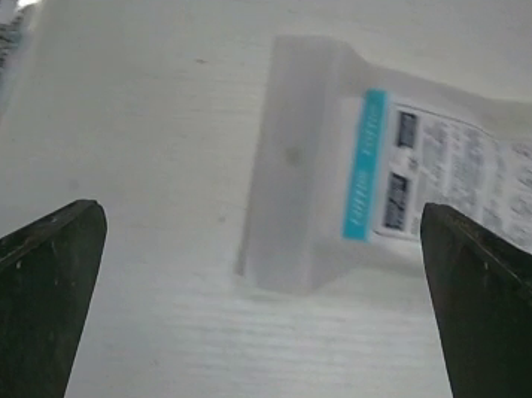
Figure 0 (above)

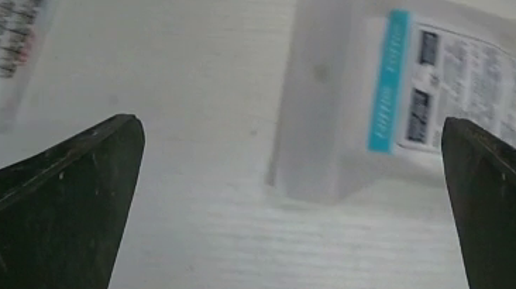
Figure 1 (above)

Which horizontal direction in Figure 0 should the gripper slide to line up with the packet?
right
